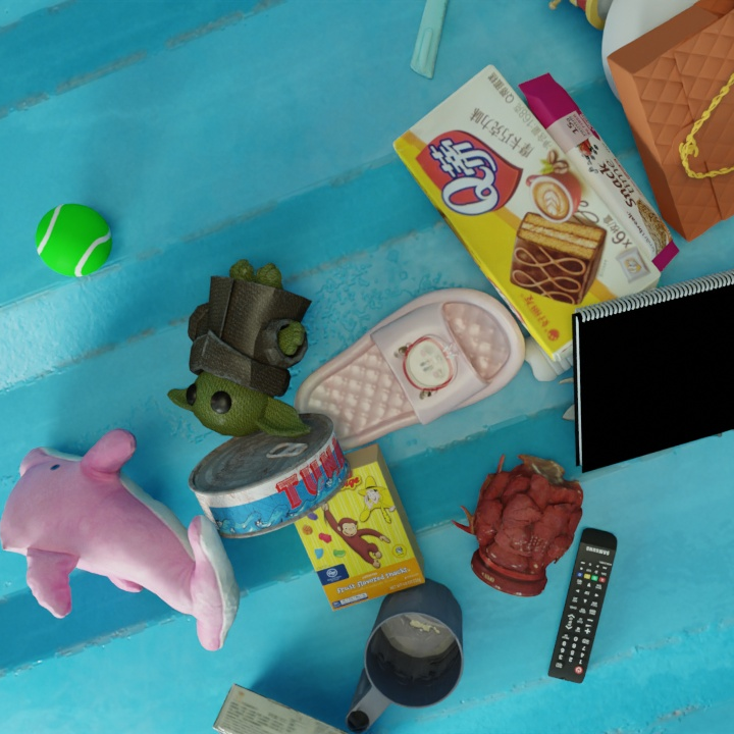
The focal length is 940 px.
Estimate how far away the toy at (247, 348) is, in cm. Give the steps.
Edges: (241, 259), (241, 437)
Actual size ≈ 15.5 cm
Size in the image = 437 − 259 = 178 px
Distance from the camera = focal length × actual size / size in the image = 940 × 15.5 / 178 = 81.9 cm
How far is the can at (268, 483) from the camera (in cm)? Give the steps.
Edges: (198, 501), (342, 450)
Actual size ≈ 12.9 cm
Size in the image = √((342 − 198)² + (501 − 450)²) = 153 px
Distance from the camera = focal length × actual size / size in the image = 940 × 12.9 / 153 = 79.3 cm
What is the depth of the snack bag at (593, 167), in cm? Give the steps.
Edges: (530, 80), (669, 263)
Actual size ≈ 19.7 cm
Size in the image = √((669 − 530)² + (263 − 80)²) = 230 px
Distance from the camera = focal length × actual size / size in the image = 940 × 19.7 / 230 = 80.5 cm
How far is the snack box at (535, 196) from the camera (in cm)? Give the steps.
Edges: (468, 80), (636, 293)
Actual size ≈ 22.8 cm
Size in the image = √((636 − 468)² + (293 − 80)²) = 271 px
Distance from the camera = focal length × actual size / size in the image = 940 × 22.8 / 271 = 79.1 cm
